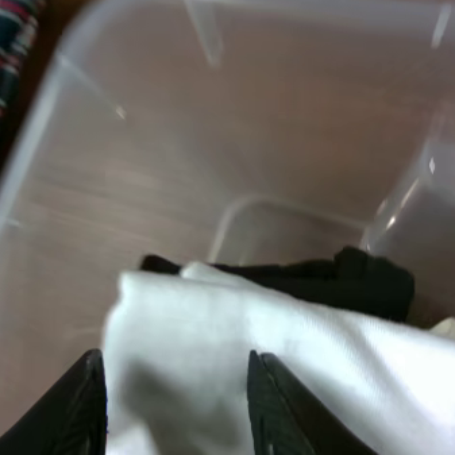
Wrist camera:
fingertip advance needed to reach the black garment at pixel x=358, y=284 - 0.046m.
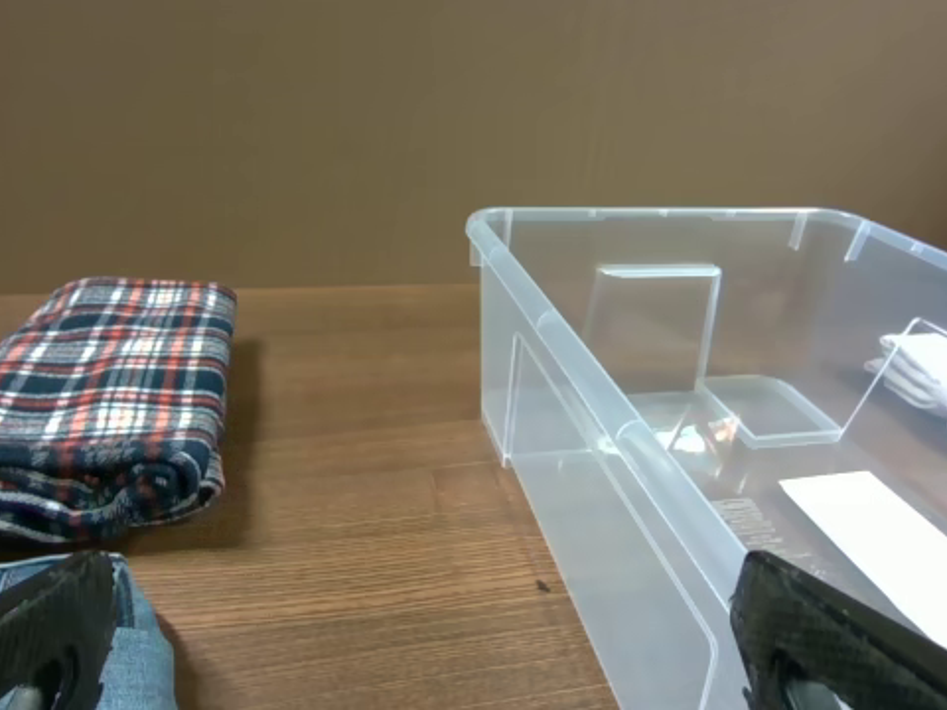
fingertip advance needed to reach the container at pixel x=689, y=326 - 0.350m.
